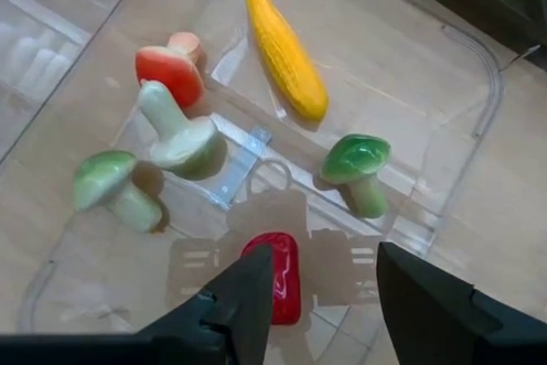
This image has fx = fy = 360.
If a scanner read the photo column by column starting from the left, which would it reach first: the red mushroom @ column 164, row 64 or the green mushroom @ column 358, row 154?
The red mushroom.

In a horizontally flipped copy of this photo, is the red mushroom @ column 164, row 64 to the left or right of the yellow corn cob @ column 289, row 65?
Right.

Which way should the green mushroom @ column 358, row 154 slide to reach the nearer side edge of the photo, right or left?
Right.

Would a line sliding down from the top of the photo reach the green mushroom @ column 358, row 154 before the yellow corn cob @ column 289, row 65?
No.

